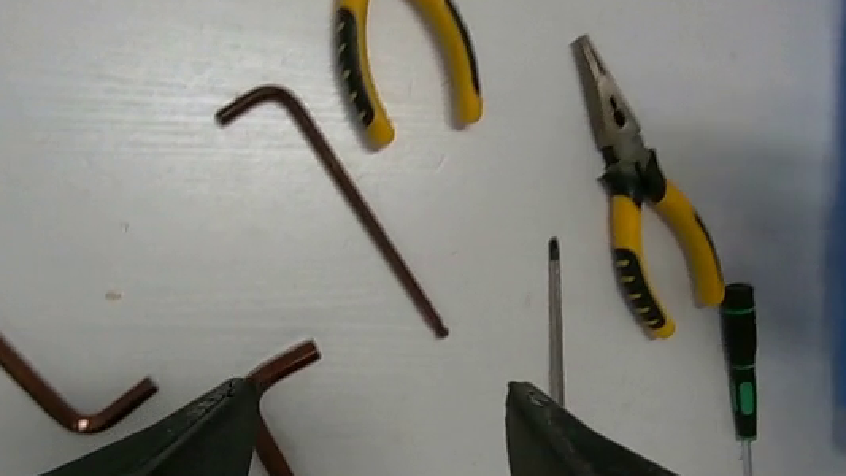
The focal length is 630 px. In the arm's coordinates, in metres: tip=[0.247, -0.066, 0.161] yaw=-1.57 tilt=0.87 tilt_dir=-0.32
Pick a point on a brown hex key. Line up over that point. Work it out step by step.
Brown hex key: at (305, 354)
Where the gripper would land: (278, 337)
Error right in the picture ≈ 0.011 m
Error up in the picture ≈ -0.008 m
Picture right, in the arm's axes = (cos(yaw), sin(yaw)) = (cos(-1.57), sin(-1.57)) = (0.001, -1.000)
Picture up, in the arm's axes = (-sin(yaw), cos(yaw)) = (1.000, 0.001)
Move = error right · picture right + error up · picture up = 0.011 · (0.001, -1.000) + (-0.008) · (1.000, 0.001) = (-0.008, -0.011) m
Goal = tip + move = (0.247, -0.066) + (-0.008, -0.011) = (0.239, -0.077) m
Length of the move = √((-0.008)² + (-0.011)²) = 0.014 m
Lined up already (within 0.02 m)? 0.014 < 0.02, so yes
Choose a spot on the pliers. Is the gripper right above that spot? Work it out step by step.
Pliers: at (632, 180)
Where the gripper would land: (278, 337)
Error right in the picture ≈ 0.182 m
Error up in the picture ≈ 0.079 m
Picture right, in the arm's axes = (cos(yaw), sin(yaw)) = (cos(-1.57), sin(-1.57)) = (0.001, -1.000)
Picture up, in the arm's axes = (-sin(yaw), cos(yaw)) = (1.000, 0.001)
Move = error right · picture right + error up · picture up = 0.182 · (0.001, -1.000) + 0.079 · (1.000, 0.001) = (0.079, -0.182) m
Goal = tip + move = (0.247, -0.066) + (0.079, -0.182) = (0.326, -0.248) m
Length of the move = √(0.079² + (-0.182)²) = 0.198 m
Lined up (within 0.02 m)? 0.198 ≥ 0.02, so no
